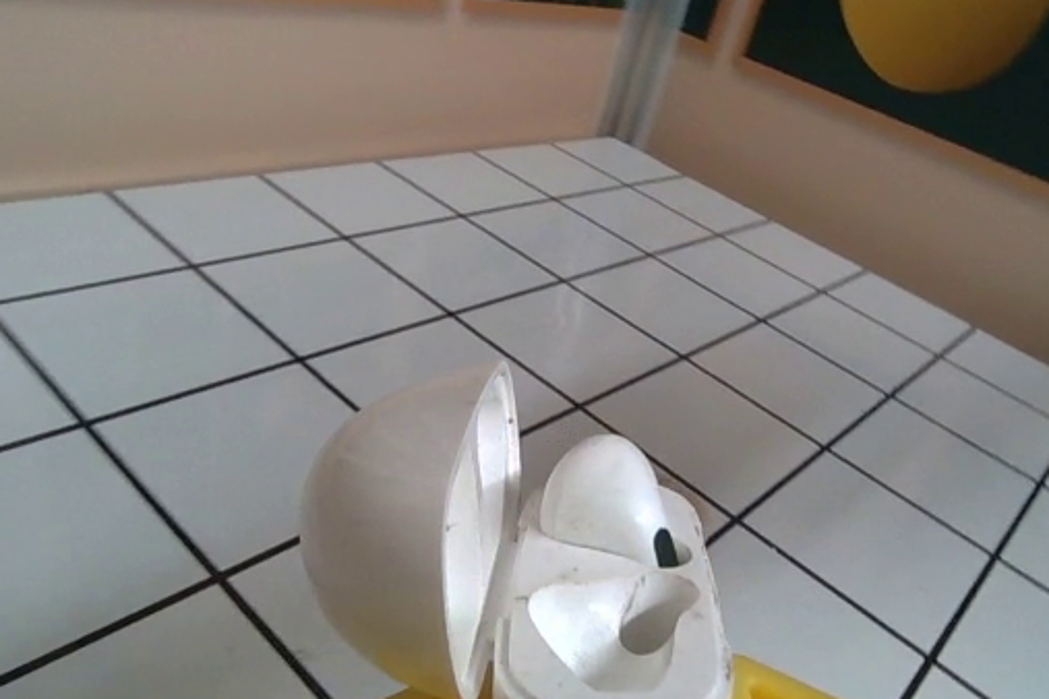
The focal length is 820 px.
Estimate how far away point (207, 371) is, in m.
0.375
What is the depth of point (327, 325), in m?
0.429
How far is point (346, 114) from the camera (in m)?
0.632
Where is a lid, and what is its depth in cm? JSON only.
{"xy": [410, 495], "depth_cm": 6.4}
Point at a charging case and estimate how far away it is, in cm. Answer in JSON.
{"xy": [439, 573], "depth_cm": 6.1}
